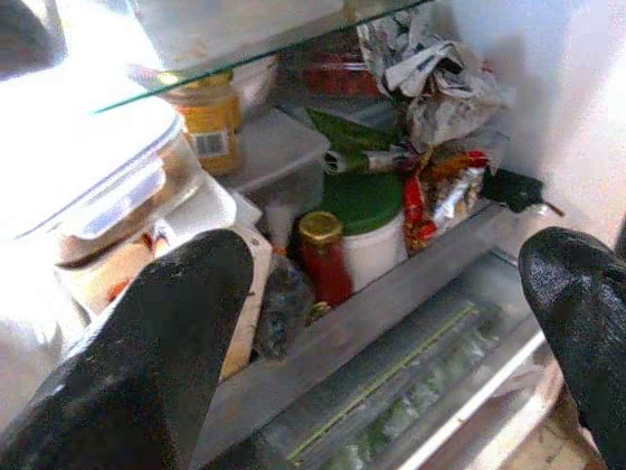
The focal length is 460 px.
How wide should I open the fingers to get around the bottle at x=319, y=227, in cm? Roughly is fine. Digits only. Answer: 4
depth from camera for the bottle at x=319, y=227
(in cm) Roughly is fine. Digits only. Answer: 41
